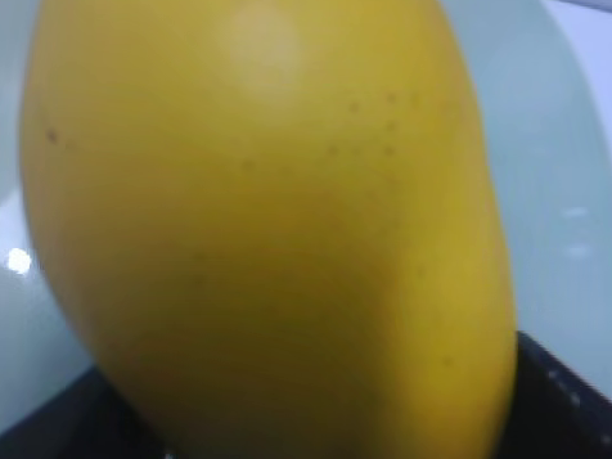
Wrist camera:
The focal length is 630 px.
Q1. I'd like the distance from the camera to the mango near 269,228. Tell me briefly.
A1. Roughly 6.6cm from the viewpoint.

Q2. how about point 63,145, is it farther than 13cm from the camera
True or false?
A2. false

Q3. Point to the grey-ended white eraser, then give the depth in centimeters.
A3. I can't answer that: there isn't a grey-ended white eraser in the photo.

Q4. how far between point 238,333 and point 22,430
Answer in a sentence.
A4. That's roughly 3.4cm.

